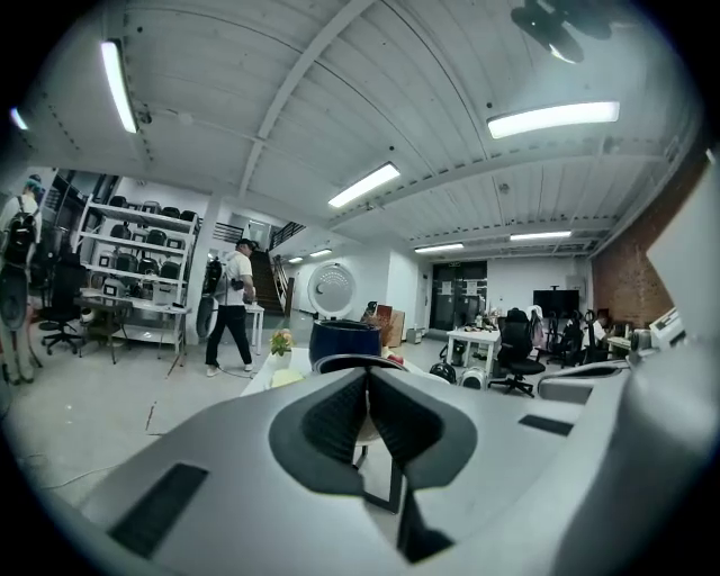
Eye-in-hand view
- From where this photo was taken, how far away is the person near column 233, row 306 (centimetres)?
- I'd say 163.5 cm.
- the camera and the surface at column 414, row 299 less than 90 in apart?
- no
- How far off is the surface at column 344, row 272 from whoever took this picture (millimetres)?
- That's 843 mm.
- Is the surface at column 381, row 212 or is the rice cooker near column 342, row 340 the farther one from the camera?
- The surface at column 381, row 212 is further away.
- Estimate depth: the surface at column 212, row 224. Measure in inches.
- It's about 88.3 in away.
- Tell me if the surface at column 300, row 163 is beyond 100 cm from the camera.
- yes
